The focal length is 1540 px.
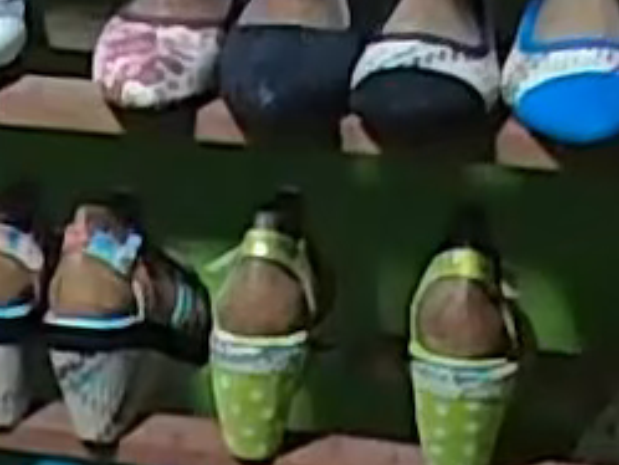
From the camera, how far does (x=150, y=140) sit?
956mm

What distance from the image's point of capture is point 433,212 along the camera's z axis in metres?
1.03

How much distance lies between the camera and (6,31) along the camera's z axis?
95.4 centimetres

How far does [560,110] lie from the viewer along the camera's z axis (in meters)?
0.90

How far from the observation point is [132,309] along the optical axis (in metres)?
1.02

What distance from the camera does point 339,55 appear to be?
3.040 ft

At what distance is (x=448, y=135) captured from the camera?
0.91 meters

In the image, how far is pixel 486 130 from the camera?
2.955 feet

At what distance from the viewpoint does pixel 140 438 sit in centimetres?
104.6

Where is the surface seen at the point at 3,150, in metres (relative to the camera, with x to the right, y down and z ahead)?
(-0.197, -0.053, 0.979)
